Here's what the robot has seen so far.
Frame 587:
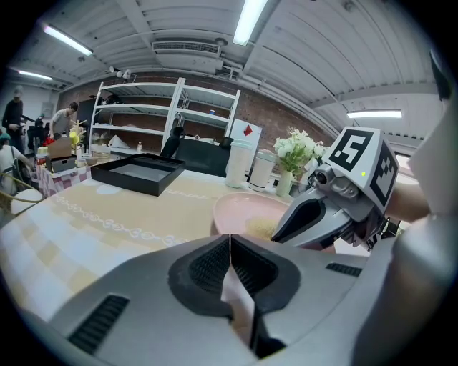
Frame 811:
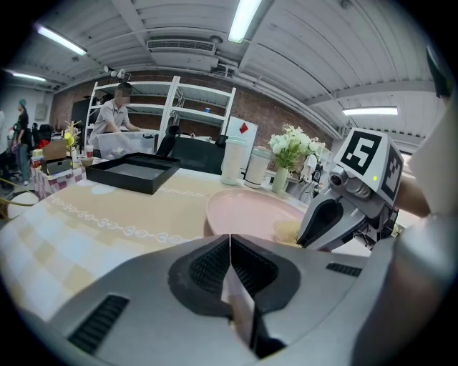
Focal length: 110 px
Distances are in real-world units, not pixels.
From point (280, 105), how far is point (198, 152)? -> 254 centimetres
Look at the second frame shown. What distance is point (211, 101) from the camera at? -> 185 centimetres
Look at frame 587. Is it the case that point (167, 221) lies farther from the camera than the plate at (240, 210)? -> no
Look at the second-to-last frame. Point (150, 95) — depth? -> 165 centimetres
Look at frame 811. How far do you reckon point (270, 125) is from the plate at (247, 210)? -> 277 centimetres
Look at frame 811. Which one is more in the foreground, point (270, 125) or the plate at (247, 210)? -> the plate at (247, 210)
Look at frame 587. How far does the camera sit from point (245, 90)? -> 204 centimetres
